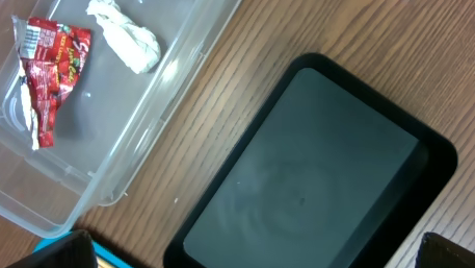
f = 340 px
> What's the range from the camera to the wrapper @ (52, 69)?
Estimated at 14.0 in.
> Depth to the black tray @ (308, 190), please.
Its depth is about 14.3 in.
> From the camera, how far is point (241, 138)?
Close to 14.5 in.
> Can you see whether point (100, 11) or point (53, 252) is farther from the camera?
That's point (100, 11).
> What's the depth of point (181, 249) in this frame?
Maybe 15.2 in.
> how far the wrapper @ (52, 69) from point (53, 252)
Around 12.9 in, point to point.
> How far back from the lens is point (347, 210)?
The depth is 14.2 in.
